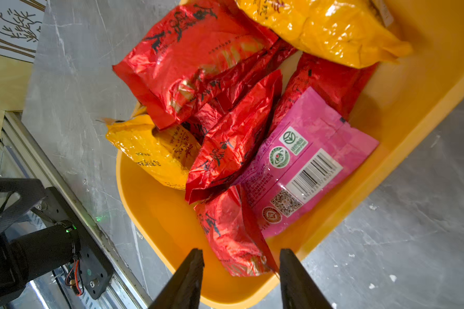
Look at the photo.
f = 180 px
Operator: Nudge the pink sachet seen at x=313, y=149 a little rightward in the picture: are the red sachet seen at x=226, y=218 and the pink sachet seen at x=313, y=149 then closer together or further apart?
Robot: Further apart
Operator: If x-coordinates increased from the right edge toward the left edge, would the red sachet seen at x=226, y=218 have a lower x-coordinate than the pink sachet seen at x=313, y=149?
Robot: No
